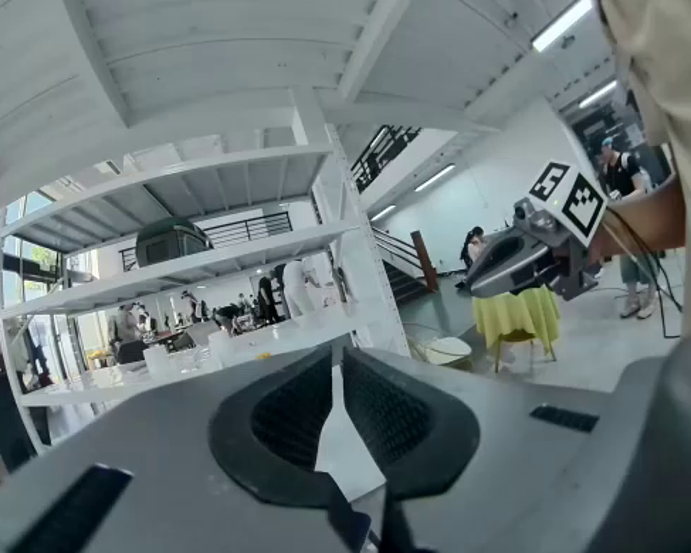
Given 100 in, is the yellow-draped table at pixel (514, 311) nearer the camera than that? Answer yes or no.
yes
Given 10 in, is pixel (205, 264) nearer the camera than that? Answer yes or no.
no
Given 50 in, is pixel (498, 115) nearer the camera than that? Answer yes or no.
no
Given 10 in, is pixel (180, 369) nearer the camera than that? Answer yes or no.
no
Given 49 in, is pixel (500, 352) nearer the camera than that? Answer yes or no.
no
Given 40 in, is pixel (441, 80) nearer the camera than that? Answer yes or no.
no
